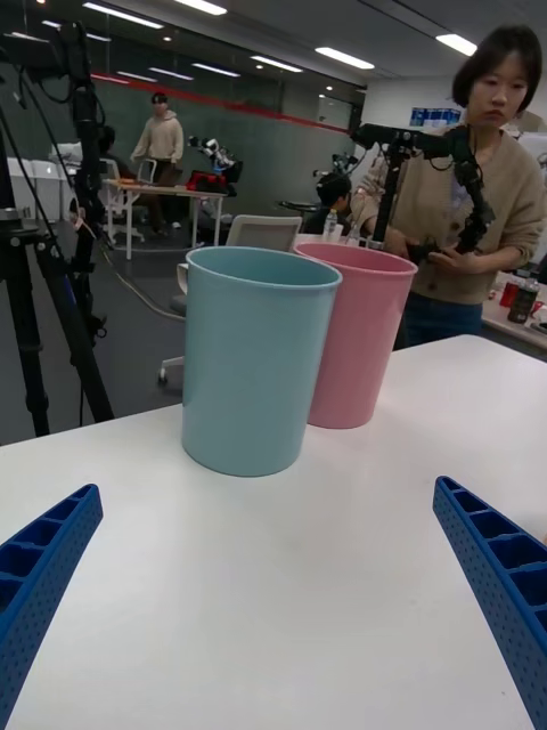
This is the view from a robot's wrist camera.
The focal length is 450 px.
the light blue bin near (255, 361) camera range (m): 0.40
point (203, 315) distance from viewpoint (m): 0.40
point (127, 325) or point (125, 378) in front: point (125, 378)
